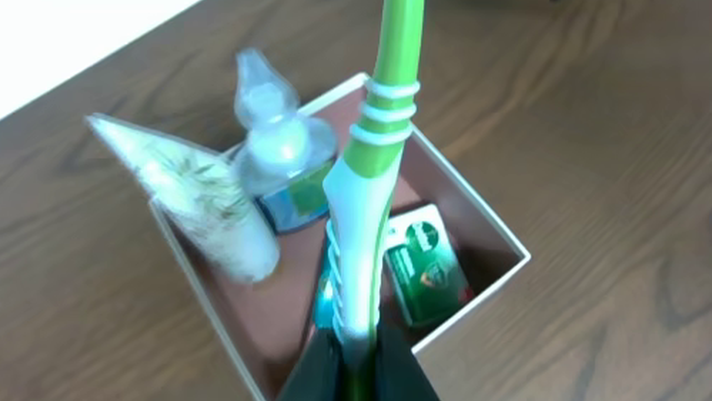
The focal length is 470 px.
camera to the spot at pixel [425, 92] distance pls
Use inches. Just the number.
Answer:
18.5
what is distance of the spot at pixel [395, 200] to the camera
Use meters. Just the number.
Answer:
0.419
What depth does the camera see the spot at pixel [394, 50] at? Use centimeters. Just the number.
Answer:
7.1
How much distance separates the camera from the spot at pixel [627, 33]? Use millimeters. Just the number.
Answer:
491
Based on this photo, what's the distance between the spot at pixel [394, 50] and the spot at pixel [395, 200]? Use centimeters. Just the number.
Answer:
35.1
